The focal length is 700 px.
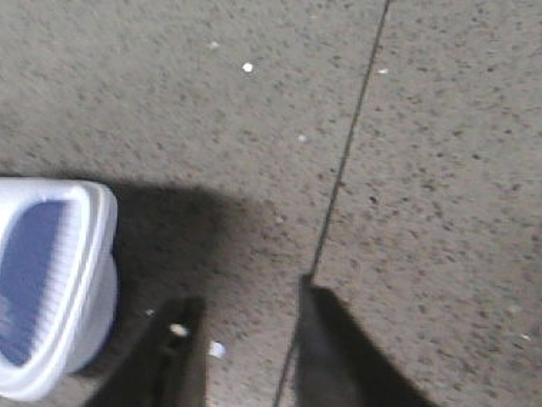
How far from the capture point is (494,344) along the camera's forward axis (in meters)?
0.301

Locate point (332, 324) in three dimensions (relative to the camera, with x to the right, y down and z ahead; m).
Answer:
(0.009, 0.018, 0.109)

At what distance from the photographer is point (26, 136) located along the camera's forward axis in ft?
1.437

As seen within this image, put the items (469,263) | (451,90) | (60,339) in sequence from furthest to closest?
1. (451,90)
2. (469,263)
3. (60,339)

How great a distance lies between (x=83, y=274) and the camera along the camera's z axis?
285mm

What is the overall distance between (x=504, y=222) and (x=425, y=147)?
4.9cm

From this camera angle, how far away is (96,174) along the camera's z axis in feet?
1.335

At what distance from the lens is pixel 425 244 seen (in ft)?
1.058

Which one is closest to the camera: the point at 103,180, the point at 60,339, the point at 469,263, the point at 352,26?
the point at 60,339

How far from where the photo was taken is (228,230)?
36.3cm

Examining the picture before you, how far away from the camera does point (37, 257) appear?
1.024ft

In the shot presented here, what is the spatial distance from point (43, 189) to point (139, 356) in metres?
0.224

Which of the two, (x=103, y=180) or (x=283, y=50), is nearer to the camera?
(x=283, y=50)

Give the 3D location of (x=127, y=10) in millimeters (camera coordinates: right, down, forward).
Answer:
(-90, -121, 432)

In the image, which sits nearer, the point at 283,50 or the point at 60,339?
the point at 60,339

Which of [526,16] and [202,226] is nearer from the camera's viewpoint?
[526,16]

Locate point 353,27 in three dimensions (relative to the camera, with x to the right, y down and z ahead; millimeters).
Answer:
(43, -92, 365)

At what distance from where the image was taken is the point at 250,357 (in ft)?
1.120

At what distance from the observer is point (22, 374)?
0.972 feet

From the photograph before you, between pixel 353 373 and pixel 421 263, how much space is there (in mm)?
232

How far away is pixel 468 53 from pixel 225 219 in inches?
5.70

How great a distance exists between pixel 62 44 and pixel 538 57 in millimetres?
287
